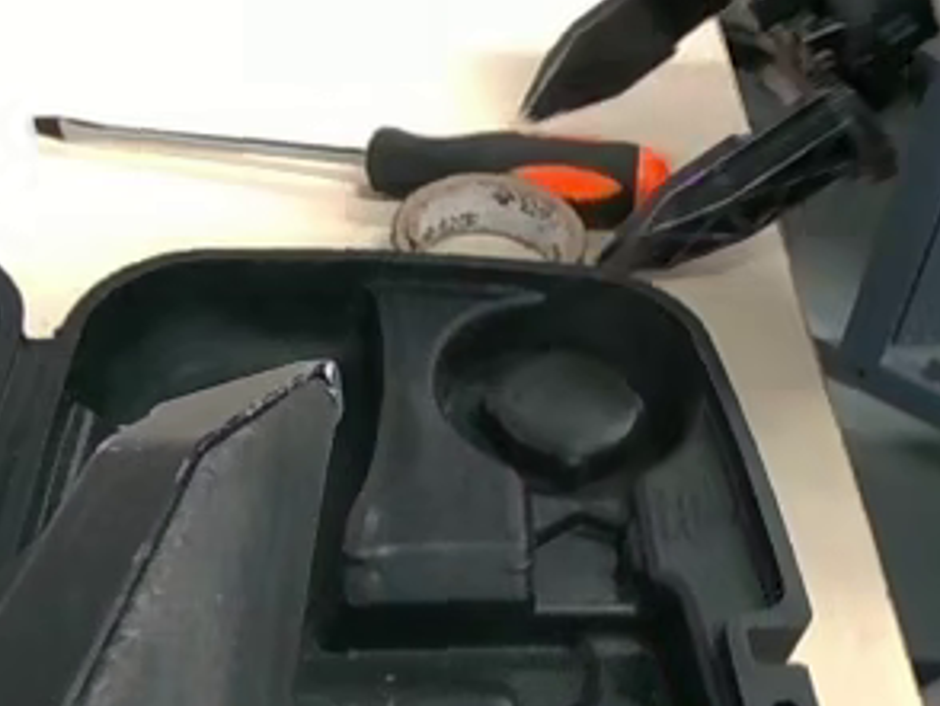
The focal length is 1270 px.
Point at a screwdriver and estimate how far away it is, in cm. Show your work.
Pixel: (599, 177)
Opposite edges: (36, 121), (656, 190)
Apparent size = √((656 − 36)² + (190 − 121)²) = 624 px
Physical size ≈ 17.9 cm
Distance = focal length × physical size / apparent size = 1270 × 17.9 / 624 = 36.4 cm
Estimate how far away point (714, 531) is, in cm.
25.3
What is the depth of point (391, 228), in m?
0.326
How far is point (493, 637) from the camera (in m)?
0.242
